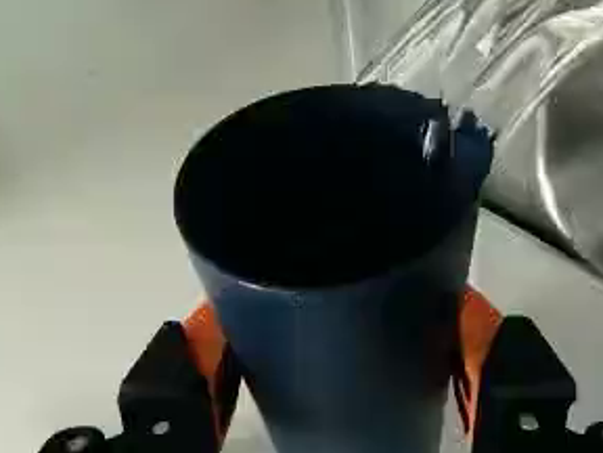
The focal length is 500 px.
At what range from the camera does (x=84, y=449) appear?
126 mm

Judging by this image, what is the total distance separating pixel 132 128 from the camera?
429 mm

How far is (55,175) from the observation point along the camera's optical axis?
1.400 ft

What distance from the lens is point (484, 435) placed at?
5.03 inches

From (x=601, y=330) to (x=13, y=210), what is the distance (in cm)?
46.2

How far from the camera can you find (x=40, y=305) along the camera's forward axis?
47.0 cm

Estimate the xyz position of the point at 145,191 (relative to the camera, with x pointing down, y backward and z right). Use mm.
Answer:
(-31, -454, -137)

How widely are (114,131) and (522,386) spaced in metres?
0.39

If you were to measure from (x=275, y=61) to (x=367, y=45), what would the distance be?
0.08m

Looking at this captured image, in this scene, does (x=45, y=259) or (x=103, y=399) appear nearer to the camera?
(x=45, y=259)

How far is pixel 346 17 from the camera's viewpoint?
0.42m

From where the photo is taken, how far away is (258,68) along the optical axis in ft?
1.43

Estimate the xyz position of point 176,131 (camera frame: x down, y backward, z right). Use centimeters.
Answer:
(-8.3, -43.9, -10.6)

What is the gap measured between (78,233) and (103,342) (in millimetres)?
118

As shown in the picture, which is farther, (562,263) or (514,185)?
(514,185)

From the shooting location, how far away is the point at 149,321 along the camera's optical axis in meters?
0.51

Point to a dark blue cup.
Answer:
(356, 393)

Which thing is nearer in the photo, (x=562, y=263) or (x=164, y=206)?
(x=562, y=263)
